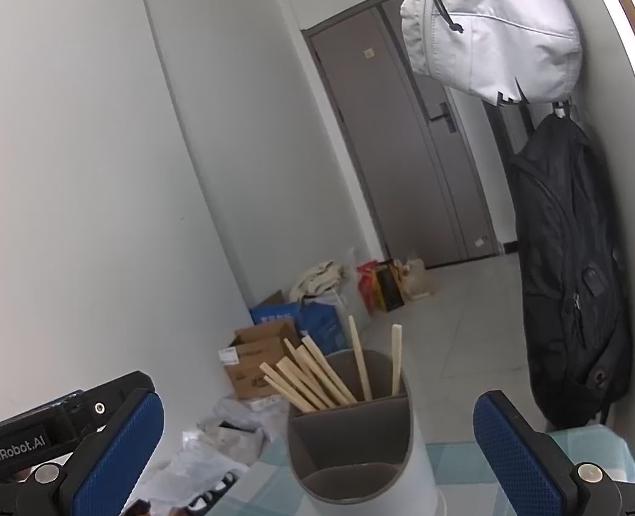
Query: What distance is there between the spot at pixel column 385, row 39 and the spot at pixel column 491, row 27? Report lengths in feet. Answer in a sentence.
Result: The Euclidean distance from the spot at pixel column 385, row 39 to the spot at pixel column 491, row 27 measures 7.5 feet.
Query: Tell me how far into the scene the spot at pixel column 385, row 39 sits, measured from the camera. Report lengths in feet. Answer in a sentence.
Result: The distance between the lens and the spot at pixel column 385, row 39 is 7.3 feet.
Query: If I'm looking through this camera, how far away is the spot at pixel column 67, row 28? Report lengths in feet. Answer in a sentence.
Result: From the lens, the spot at pixel column 67, row 28 is about 3.2 feet away.
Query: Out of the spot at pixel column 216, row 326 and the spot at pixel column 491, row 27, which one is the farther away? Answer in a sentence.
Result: Comparing the spot at pixel column 216, row 326 with the spot at pixel column 491, row 27, the object at greater depth is the spot at pixel column 216, row 326.
